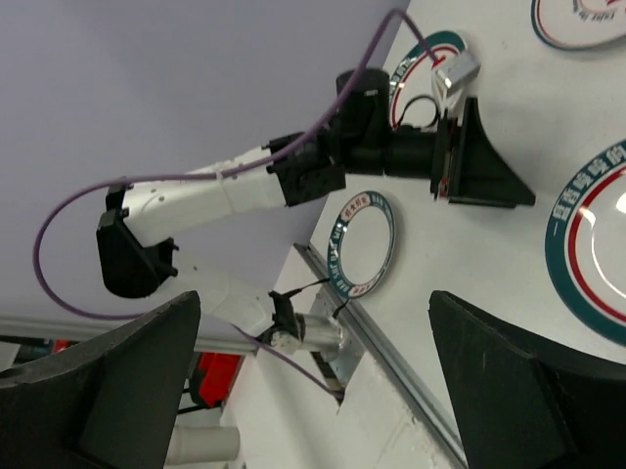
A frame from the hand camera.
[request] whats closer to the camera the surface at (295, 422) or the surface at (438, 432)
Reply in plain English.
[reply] Measured from the camera, the closer of the surface at (295, 422) and the surface at (438, 432) is the surface at (438, 432).
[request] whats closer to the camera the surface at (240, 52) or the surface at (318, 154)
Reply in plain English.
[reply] Measured from the camera, the closer of the surface at (240, 52) and the surface at (318, 154) is the surface at (318, 154).
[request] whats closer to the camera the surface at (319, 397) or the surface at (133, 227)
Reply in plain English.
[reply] Measured from the camera, the closer of the surface at (319, 397) and the surface at (133, 227) is the surface at (133, 227).
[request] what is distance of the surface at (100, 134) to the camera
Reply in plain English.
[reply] From where the picture was taken, the surface at (100, 134) is about 71.1 cm away.
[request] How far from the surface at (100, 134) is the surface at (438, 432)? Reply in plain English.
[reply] The Euclidean distance from the surface at (438, 432) to the surface at (100, 134) measures 74.7 cm.
